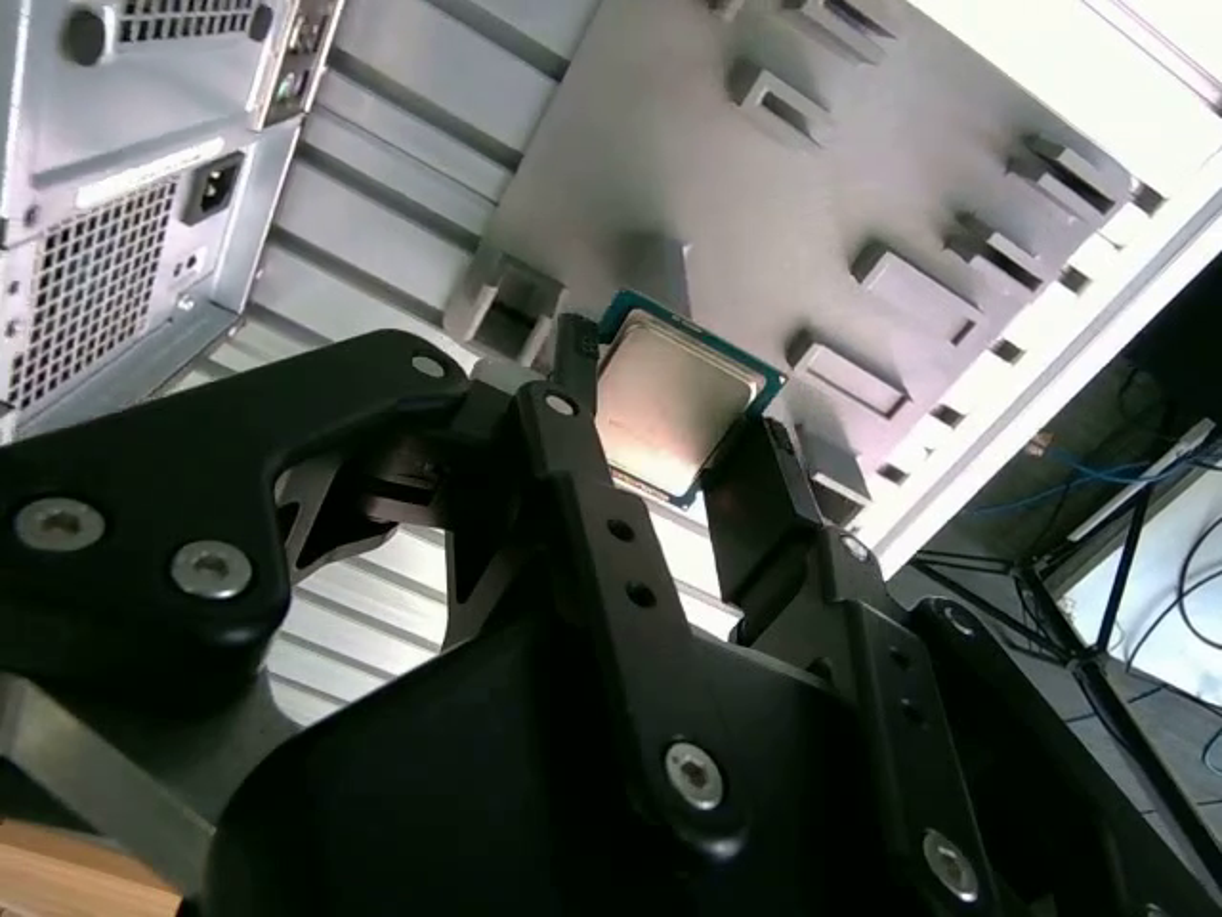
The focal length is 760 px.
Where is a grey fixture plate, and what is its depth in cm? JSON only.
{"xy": [655, 144], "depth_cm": 29.9}
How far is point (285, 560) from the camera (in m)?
0.07
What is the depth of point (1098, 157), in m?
0.29
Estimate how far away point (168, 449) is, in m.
0.07
